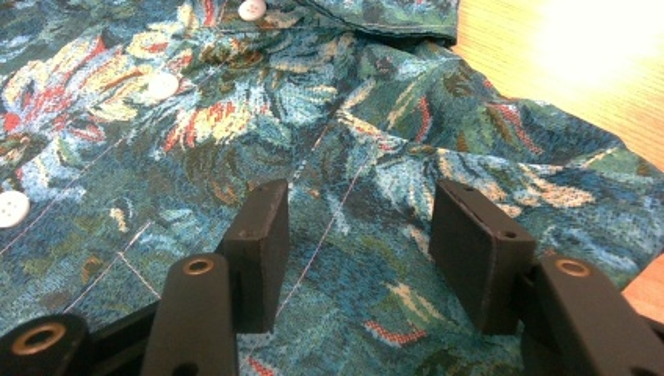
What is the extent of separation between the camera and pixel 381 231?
0.104 metres

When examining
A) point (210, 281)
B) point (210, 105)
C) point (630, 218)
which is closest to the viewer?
point (210, 281)

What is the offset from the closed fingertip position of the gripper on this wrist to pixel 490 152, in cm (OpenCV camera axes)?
(4.5, -2.0, 0.1)

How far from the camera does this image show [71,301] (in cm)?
9.7

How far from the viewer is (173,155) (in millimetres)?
120

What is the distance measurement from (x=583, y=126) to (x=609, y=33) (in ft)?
0.220

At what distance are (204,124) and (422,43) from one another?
0.295ft

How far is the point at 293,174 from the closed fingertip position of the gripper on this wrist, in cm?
2.5

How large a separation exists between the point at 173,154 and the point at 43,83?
0.248 feet

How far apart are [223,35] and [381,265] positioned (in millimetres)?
120

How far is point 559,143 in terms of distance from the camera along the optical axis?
11.5 cm

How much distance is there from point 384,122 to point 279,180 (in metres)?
0.042

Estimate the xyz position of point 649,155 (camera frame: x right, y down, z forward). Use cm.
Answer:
(11.2, -1.2, 11.9)

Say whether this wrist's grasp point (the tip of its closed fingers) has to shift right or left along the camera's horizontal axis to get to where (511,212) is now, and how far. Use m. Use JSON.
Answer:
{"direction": "right", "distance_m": 0.048}

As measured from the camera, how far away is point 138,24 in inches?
6.20

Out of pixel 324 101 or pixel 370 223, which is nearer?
pixel 370 223

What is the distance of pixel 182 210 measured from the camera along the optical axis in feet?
0.355

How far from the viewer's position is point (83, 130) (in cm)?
12.6

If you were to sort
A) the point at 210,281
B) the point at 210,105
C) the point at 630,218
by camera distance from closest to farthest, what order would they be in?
1. the point at 210,281
2. the point at 630,218
3. the point at 210,105

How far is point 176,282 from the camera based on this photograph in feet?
0.202

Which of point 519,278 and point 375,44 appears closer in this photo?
point 519,278

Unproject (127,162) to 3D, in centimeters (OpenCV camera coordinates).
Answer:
(-7.0, -0.9, 11.6)

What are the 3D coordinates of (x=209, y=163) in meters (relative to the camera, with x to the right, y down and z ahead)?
(-0.042, -0.009, 0.116)

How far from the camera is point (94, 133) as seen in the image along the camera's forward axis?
0.125m

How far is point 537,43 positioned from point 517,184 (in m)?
0.080

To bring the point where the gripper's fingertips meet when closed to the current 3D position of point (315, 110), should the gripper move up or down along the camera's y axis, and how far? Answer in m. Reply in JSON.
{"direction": "up", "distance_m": 0.037}

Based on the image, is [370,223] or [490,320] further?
[370,223]
